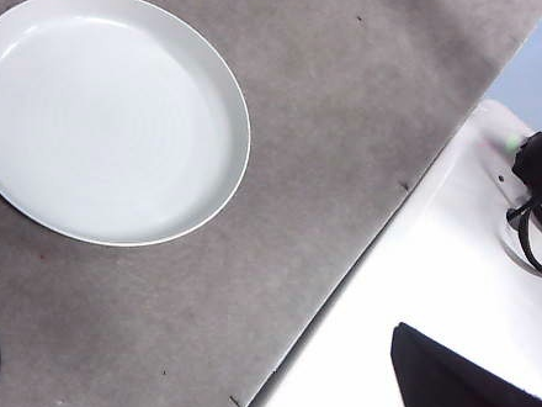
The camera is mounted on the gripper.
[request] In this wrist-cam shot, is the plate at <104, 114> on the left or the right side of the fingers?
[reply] From what I can see, left.
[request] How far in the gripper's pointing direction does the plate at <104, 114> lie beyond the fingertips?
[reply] Roughly 264 millimeters.
